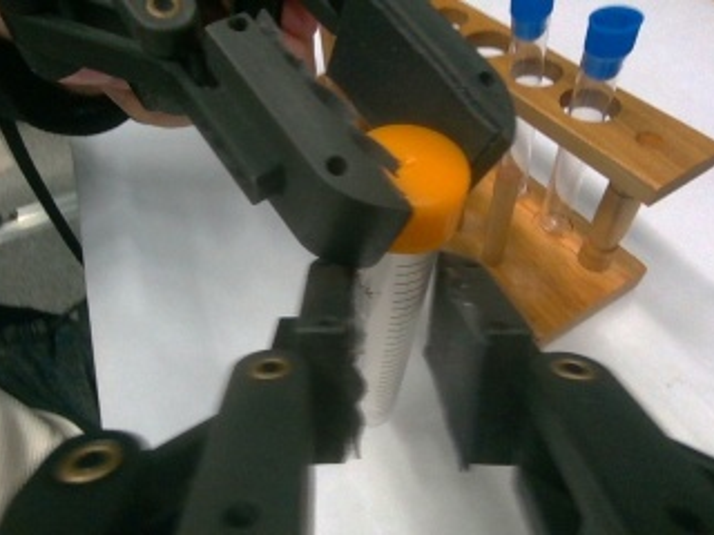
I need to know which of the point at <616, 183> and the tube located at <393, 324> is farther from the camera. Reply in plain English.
Between the point at <616, 183> and the tube located at <393, 324>, the more distant from the lens is the point at <616, 183>.
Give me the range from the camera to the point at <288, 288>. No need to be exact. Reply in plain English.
Relative to the camera, the point at <288, 288> sits at a depth of 26 cm.
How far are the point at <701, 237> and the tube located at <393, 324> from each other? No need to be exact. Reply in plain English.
Measured in 3D, the distance from the point at <701, 237> to the tube located at <393, 324> is 23 cm.
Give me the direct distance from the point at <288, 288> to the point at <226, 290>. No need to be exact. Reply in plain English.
The actual distance between the point at <288, 288> and the point at <226, 290> is close to 3 cm.
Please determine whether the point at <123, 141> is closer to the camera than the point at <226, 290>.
no
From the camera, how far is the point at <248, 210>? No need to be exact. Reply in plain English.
From the lens, the point at <248, 210> is about 29 cm away.
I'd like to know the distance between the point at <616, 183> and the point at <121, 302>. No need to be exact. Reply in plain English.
The point at <121, 302> lies at a distance from the point at <616, 183> of about 24 cm.
